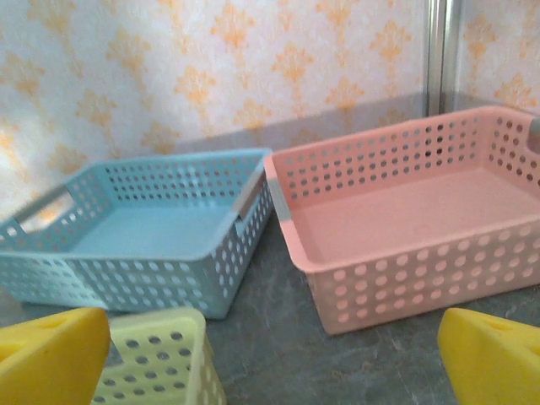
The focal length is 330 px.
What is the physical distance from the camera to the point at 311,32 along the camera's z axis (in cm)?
45.1

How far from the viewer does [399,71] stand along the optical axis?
490 millimetres

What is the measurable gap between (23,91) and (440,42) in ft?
1.875

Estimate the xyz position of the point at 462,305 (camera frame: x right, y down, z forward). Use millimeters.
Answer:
(154, 86, 266)

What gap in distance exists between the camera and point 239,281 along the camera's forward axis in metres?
0.323

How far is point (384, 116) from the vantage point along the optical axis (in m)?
0.520

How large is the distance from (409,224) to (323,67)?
0.843ft

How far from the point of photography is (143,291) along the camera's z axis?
297mm

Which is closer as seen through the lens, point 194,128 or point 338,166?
point 338,166

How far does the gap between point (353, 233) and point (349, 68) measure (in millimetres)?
256

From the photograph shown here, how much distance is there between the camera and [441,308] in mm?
267

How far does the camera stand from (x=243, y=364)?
0.851ft

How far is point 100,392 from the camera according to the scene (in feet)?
0.746

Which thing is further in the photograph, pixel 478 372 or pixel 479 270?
pixel 479 270

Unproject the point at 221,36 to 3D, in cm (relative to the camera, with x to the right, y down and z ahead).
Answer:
(-7.0, -21.9, 44.0)

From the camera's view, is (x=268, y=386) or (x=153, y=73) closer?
(x=268, y=386)

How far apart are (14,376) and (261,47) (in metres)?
0.461

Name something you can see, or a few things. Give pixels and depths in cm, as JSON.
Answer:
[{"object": "pink basket", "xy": [405, 211], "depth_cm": 38.5}, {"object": "blue basket", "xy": [143, 224], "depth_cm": 47.2}]
